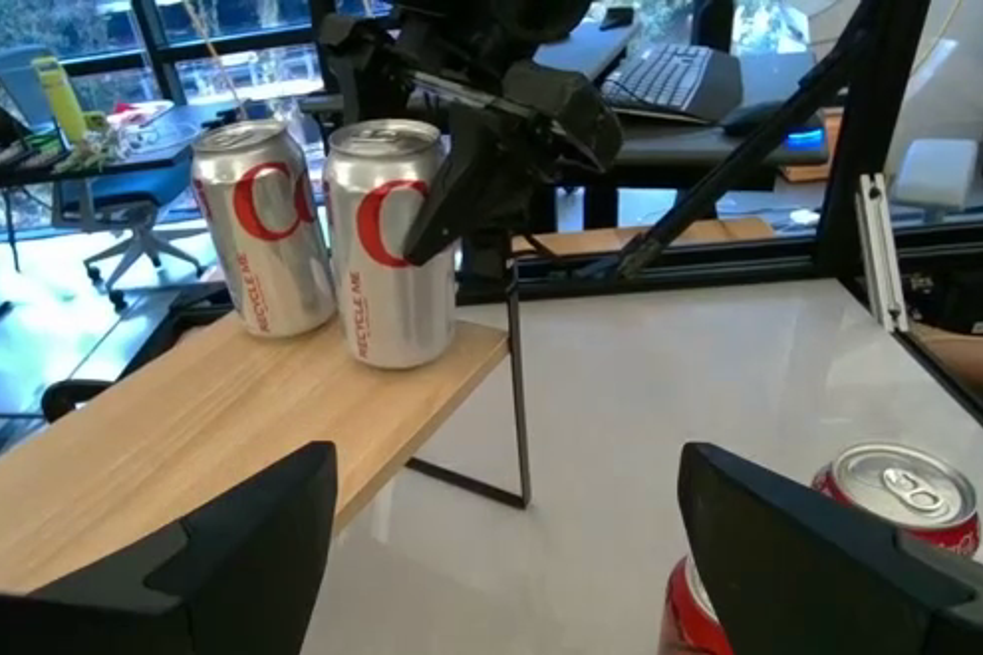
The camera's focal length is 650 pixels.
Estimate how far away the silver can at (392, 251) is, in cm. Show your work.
Physical size ≈ 12.8 cm
Edge pixels: (380, 119), (403, 368)
Apparent size = sqrt((403 - 380)^2 + (368 - 119)^2) = 250 px
Depth = focal length * physical size / apparent size = 650 * 12.8 / 250 = 33.3 cm
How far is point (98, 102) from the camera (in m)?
3.279
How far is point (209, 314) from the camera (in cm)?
75.4
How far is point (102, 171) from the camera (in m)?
1.793
